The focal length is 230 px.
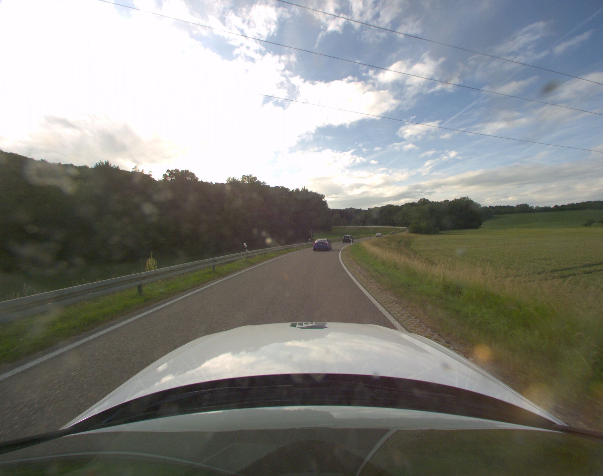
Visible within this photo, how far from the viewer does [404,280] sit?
750 cm

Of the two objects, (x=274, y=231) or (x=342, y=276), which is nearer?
(x=342, y=276)

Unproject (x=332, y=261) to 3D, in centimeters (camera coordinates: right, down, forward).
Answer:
(174, 161, 1464)

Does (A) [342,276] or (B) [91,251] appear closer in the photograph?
(A) [342,276]

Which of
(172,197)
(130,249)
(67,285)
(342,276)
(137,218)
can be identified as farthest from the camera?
(172,197)

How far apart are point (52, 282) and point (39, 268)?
1736cm

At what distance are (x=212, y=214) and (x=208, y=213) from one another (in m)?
2.38

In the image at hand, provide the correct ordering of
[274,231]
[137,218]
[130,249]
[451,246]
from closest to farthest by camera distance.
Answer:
[451,246], [130,249], [137,218], [274,231]

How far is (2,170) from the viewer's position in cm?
4765

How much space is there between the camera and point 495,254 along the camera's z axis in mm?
35161

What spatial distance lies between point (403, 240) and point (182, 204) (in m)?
63.4

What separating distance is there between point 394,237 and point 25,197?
100 meters

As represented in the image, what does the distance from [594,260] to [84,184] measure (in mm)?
96822

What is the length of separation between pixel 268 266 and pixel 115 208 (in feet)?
242

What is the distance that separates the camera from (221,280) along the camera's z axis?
8.38m

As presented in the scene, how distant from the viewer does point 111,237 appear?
167 ft

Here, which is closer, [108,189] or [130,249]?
[130,249]

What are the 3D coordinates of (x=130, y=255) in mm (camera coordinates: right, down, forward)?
(-42117, 4515, 54187)

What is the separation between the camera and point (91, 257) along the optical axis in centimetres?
5168

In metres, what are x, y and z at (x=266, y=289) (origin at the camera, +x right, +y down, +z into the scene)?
(-1.17, 1.59, 6.81)

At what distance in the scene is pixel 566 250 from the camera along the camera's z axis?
112ft

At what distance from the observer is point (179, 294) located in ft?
20.9

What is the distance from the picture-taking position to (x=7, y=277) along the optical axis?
41166 mm
